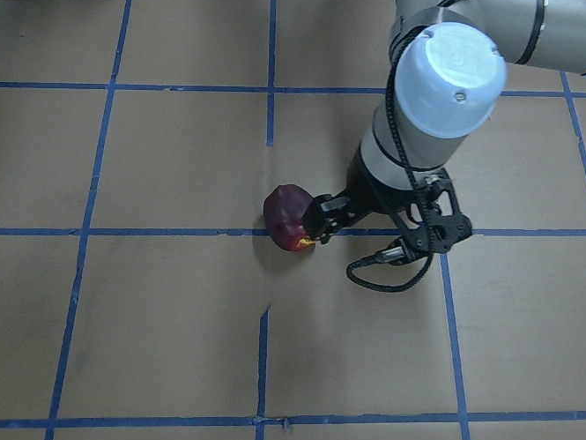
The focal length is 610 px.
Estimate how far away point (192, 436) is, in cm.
72.1
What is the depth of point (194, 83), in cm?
97.1
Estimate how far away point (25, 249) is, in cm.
82.7
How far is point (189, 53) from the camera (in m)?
1.00
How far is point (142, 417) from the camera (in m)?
0.73
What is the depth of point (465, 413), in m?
0.75
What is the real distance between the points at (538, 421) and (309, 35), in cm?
65.4
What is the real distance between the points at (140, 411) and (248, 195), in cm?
30.6
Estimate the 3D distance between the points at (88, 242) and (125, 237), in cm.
4.9
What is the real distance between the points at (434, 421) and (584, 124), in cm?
50.8
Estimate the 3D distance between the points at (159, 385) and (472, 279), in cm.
42.7
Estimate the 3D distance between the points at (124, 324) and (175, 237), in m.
0.13
